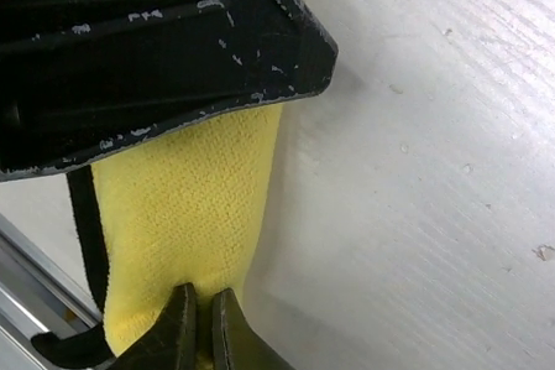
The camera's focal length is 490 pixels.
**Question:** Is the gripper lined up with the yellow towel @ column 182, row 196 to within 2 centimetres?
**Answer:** no

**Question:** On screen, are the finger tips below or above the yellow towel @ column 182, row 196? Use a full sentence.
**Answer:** The finger tips appear below the yellow towel @ column 182, row 196 in the shot.

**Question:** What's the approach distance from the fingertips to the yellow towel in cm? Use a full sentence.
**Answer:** In the pointing direction, the distance still to close between the jaws and the yellow towel is 1.2 centimetres.

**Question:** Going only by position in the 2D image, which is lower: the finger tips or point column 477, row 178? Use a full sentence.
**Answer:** The finger tips are lower in the 2D image.

